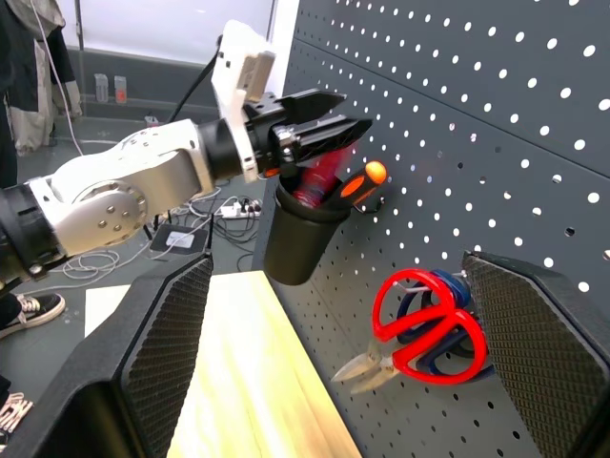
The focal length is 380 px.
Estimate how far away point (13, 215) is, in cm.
23.9
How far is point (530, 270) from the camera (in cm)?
8.1
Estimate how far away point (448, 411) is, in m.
0.31
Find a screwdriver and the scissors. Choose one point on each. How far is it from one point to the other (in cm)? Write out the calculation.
Screwdriver: at (360, 185), depth ≈ 34.6 cm
Scissors: at (439, 319), depth ≈ 26.6 cm
Difference in the image plane ≈ 11.2 cm
Depth difference = 34.6 - 26.6 = 8.0 cm
Straight-line distance = sqrt(difference in the image plane^2 + depth difference^2) = sqrt(11.2^2 + 8.0^2) = 13.8 cm
